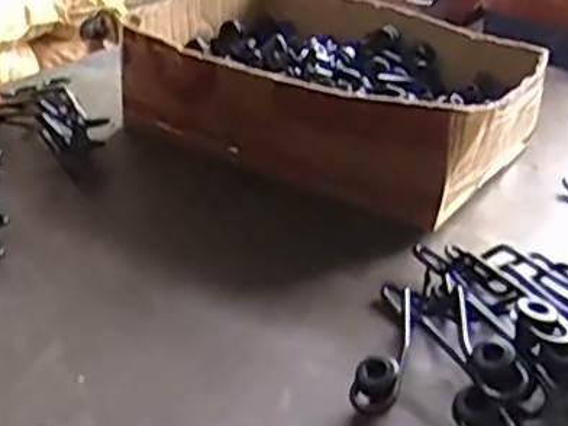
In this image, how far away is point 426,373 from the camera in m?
0.669

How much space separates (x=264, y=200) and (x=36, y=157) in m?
0.258

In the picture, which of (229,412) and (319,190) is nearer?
(229,412)

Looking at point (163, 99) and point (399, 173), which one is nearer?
point (399, 173)

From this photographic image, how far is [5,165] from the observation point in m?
0.865

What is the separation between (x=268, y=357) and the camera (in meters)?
0.653

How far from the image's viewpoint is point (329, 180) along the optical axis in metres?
0.815

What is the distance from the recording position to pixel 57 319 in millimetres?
673

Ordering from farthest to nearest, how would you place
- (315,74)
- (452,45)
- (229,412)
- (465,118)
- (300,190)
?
1. (452,45)
2. (315,74)
3. (300,190)
4. (465,118)
5. (229,412)

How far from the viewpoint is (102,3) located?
231.4 centimetres

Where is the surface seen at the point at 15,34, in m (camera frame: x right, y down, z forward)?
(-0.693, -0.462, 2.117)

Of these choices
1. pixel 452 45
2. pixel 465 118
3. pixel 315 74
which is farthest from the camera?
pixel 452 45

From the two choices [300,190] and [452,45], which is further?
[452,45]

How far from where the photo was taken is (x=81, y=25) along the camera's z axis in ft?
7.565

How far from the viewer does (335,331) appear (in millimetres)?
705

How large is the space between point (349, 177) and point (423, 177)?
74 mm

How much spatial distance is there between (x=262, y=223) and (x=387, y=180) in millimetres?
133

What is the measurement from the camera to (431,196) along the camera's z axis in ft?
2.576

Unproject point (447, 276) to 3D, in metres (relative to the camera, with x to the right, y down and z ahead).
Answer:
(0.145, 0.056, 0.730)

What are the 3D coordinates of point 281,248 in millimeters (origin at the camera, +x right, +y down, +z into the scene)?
(-2, 36, 825)

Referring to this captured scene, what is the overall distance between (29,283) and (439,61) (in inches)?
23.92

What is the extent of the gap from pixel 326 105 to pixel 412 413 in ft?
1.017

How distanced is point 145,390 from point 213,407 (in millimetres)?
55
